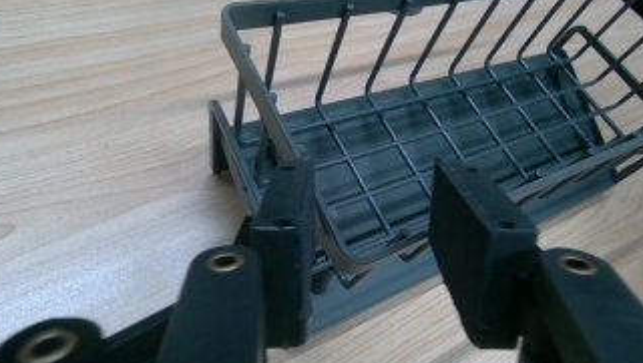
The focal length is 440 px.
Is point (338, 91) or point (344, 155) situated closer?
point (344, 155)

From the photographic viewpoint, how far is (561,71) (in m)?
0.281

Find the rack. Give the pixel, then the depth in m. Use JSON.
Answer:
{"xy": [449, 117], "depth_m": 0.254}

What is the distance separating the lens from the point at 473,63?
1.033ft

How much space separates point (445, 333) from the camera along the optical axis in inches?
8.24

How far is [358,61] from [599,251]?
0.189 m

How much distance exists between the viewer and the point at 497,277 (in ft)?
0.239

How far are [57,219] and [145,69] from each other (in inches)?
3.80

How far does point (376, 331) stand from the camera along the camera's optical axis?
0.202 metres

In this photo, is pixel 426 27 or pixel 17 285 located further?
pixel 426 27

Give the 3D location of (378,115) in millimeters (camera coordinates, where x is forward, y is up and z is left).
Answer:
(236, 36, -31)

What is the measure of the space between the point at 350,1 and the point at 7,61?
18.3cm

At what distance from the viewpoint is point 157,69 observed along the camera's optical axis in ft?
0.812

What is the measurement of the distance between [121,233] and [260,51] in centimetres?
13.9

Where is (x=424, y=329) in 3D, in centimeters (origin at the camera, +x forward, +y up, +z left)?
(20.8, -7.1, -4.9)

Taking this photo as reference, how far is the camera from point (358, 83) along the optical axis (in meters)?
0.278

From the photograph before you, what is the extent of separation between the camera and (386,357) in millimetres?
198

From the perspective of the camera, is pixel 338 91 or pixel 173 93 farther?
pixel 338 91
